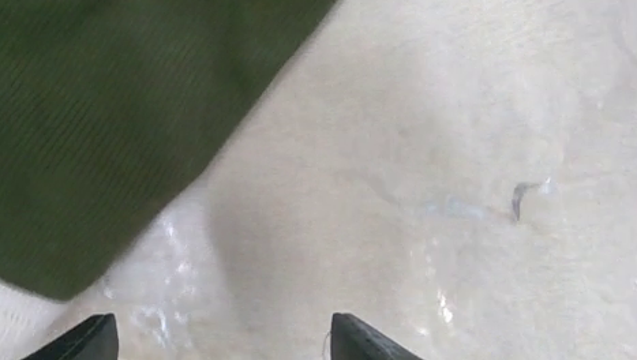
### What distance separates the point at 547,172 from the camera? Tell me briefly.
Roughly 7.7 inches.

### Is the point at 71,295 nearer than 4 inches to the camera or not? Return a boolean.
False

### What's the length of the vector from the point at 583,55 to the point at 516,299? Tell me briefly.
~3.1 inches

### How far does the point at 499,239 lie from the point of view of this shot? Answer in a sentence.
It's 7.8 inches away.

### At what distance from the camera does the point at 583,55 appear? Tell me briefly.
Close to 7.5 inches.

